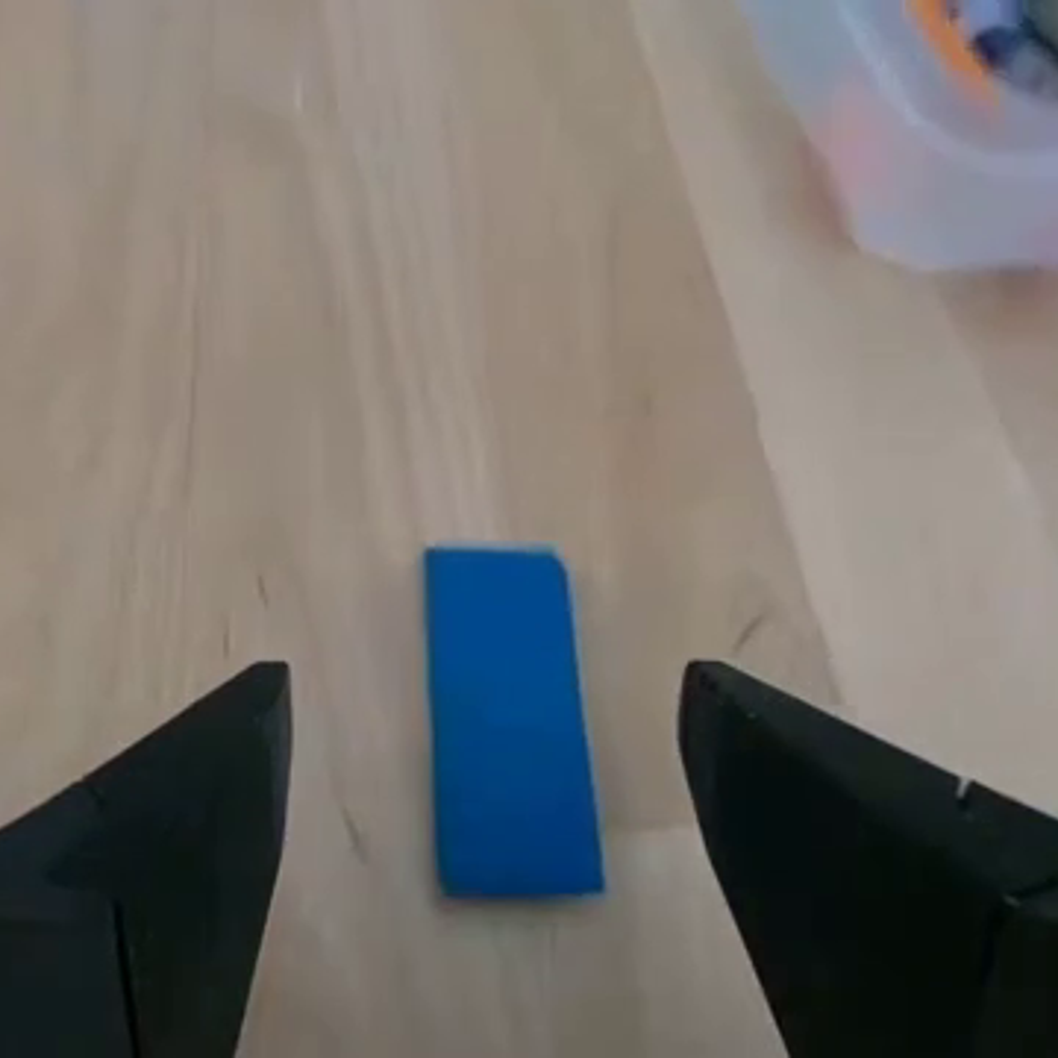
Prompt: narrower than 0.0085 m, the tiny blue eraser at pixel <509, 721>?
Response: no

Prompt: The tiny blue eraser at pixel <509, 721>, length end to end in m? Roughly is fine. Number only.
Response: 0.05

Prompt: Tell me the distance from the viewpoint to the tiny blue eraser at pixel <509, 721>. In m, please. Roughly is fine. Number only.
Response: 0.13

